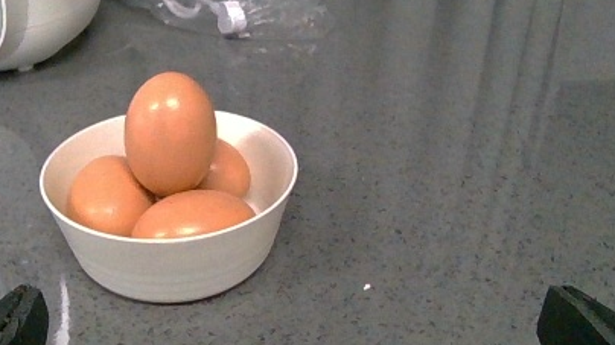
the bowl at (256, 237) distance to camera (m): 0.257
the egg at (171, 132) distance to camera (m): 0.260
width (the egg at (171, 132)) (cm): 4.1
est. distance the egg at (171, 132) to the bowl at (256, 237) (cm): 5.8
